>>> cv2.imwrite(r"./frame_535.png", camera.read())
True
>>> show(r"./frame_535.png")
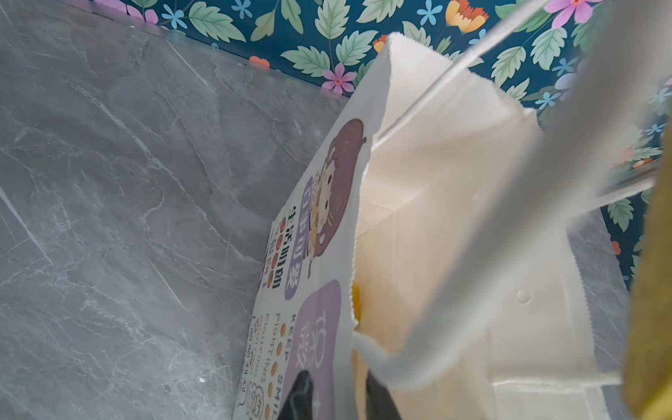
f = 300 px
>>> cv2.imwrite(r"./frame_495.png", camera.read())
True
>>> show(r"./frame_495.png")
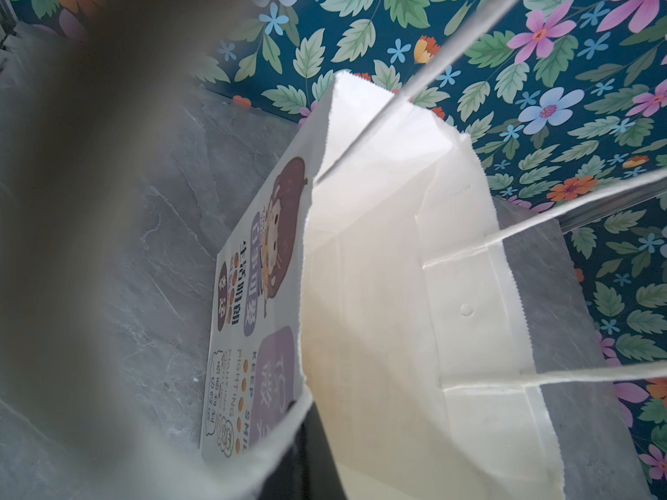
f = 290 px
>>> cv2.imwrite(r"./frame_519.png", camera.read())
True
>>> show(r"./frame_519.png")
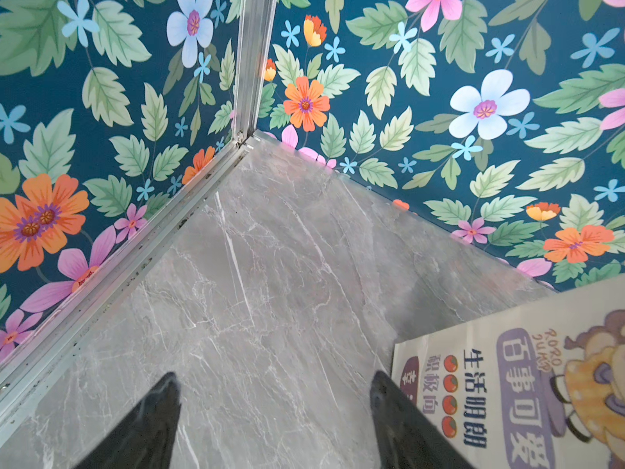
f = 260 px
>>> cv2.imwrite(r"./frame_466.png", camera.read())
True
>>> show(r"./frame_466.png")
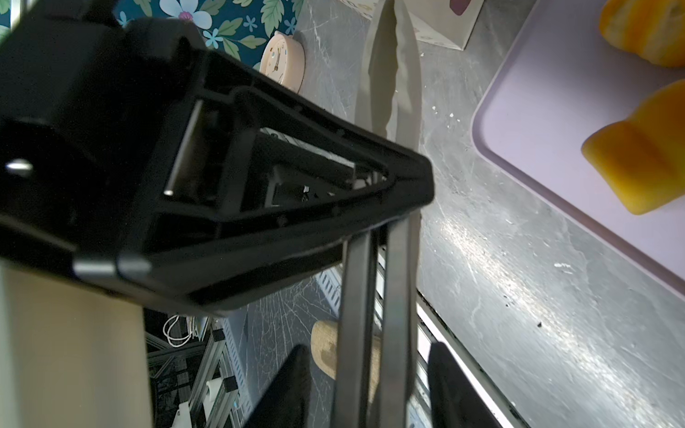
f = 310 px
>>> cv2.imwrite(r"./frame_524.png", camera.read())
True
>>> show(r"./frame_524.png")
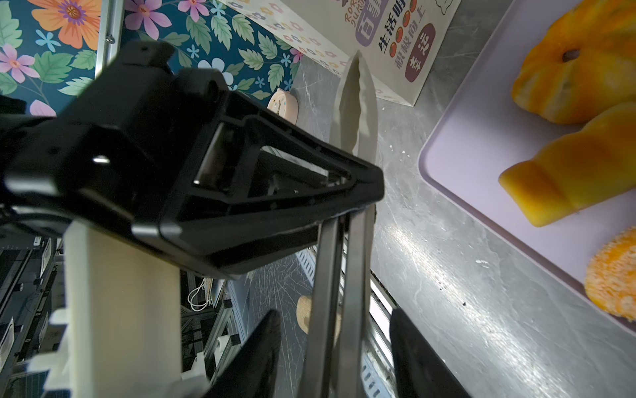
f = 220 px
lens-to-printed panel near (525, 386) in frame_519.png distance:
20 cm.
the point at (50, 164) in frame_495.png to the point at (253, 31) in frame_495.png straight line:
32 cm.
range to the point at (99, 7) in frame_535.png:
42 cm.
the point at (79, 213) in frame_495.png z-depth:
31 cm.
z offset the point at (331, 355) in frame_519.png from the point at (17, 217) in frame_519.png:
12 cm.
